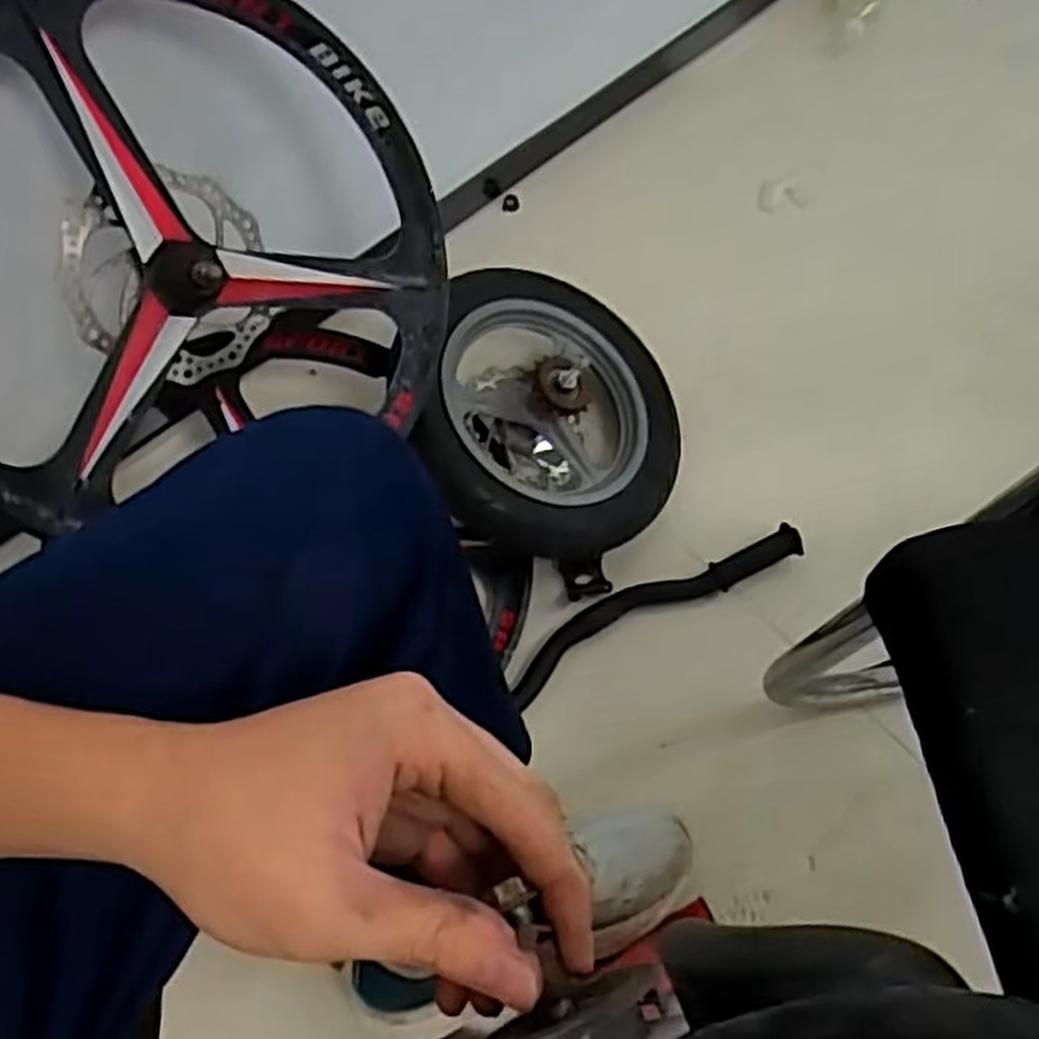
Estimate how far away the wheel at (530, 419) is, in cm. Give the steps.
Endpoints: (548, 276), (548, 560)
Physical span ~ 26.6 cm
Span in the image = 560 - 276 = 284 px
Focal length ~ 950 px
Depth = focal length * physical span / span in the image = 950 * 26.6 / 284 = 89.0 cm
